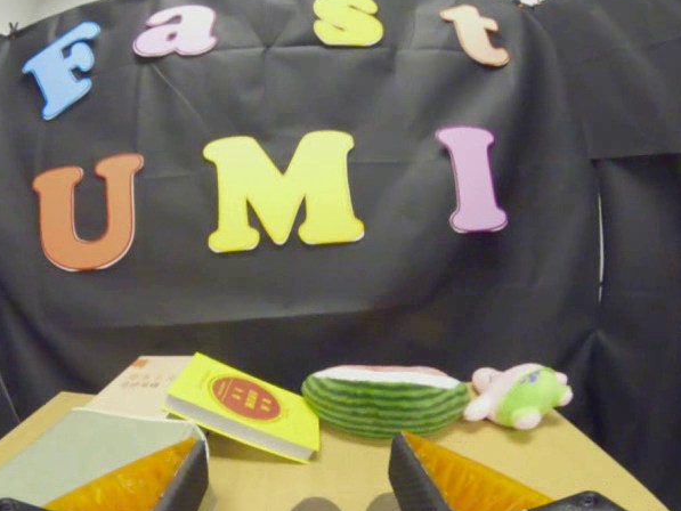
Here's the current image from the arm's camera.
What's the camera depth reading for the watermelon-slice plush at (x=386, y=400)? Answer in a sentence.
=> In this image, the depth of the watermelon-slice plush at (x=386, y=400) is roughly 539 millimetres.
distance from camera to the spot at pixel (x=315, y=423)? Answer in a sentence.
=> The spot at pixel (x=315, y=423) sits 585 millimetres from the camera.
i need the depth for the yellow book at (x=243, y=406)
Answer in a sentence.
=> Seen from the camera, the yellow book at (x=243, y=406) lies at a depth of 536 millimetres.
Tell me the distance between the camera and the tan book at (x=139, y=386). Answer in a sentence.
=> Along the camera's viewing axis, the tan book at (x=139, y=386) is 551 millimetres out.
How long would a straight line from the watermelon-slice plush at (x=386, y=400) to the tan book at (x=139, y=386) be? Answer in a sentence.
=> The 3D distance between the watermelon-slice plush at (x=386, y=400) and the tan book at (x=139, y=386) comes to 437 millimetres.
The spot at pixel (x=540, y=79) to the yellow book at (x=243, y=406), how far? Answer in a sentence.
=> The straight-line distance between the spot at pixel (x=540, y=79) and the yellow book at (x=243, y=406) is 1271 millimetres.
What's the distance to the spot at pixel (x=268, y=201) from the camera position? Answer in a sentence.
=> The range from the camera to the spot at pixel (x=268, y=201) is 830 millimetres.
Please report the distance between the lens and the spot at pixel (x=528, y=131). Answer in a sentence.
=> The spot at pixel (x=528, y=131) is at a depth of 894 millimetres.
